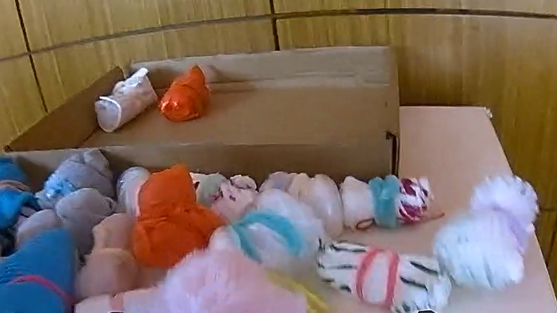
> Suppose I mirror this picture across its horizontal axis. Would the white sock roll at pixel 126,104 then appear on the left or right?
left
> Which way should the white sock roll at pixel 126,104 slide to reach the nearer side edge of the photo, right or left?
left
